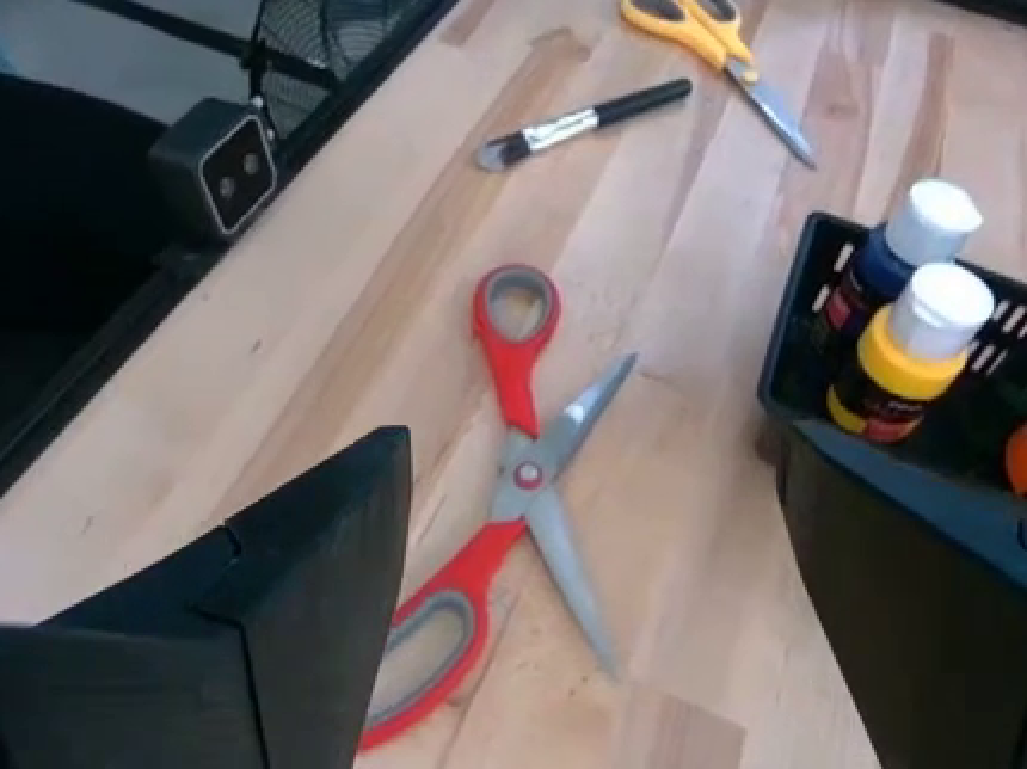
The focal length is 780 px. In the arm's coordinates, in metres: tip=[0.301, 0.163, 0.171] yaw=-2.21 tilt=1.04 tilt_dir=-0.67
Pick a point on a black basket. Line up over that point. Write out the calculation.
Black basket: pixel (975, 426)
Where the gripper would land: (547, 748)
Gap right in the image ≈ 0.178 m
Gap up in the image ≈ 0.120 m
Image right, in the arm's axes = (cos(yaw), sin(yaw)) = (cos(-2.21), sin(-2.21)) = (-0.597, -0.803)
Image up, in the arm's axes = (-sin(yaw), cos(yaw)) = (0.803, -0.597)
Move = gap right × image right + gap up × image up = 0.178 × (-0.597, -0.803) + 0.120 × (0.803, -0.597) = (-0.010, -0.215) m
Target = tip + move = (0.301, 0.163) + (-0.010, -0.215) = (0.291, -0.052) m
Length of the move = √((-0.010)² + (-0.215)²) = 0.215 m
Lined up already (within 0.02 m)? 0.215 ≥ 0.02, so no
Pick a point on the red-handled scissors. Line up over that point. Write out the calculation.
Red-handled scissors: pixel (509, 483)
Where the gripper would land: (547, 748)
Gap right in the image ≈ -0.014 m
Gap up in the image ≈ 0.091 m
Image right, in the arm's axes = (cos(yaw), sin(yaw)) = (cos(-2.21), sin(-2.21)) = (-0.597, -0.803)
Image up, in the arm's axes = (-sin(yaw), cos(yaw)) = (0.803, -0.597)
Move = gap right × image right + gap up × image up = -0.014 × (-0.597, -0.803) + 0.091 × (0.803, -0.597) = (0.081, -0.043) m
Target = tip + move = (0.301, 0.163) + (0.081, -0.043) = (0.382, 0.120) m
Length of the move = √(0.081² + (-0.043)²) = 0.092 m
Lined up already (within 0.02 m)? 0.092 ≥ 0.02, so no
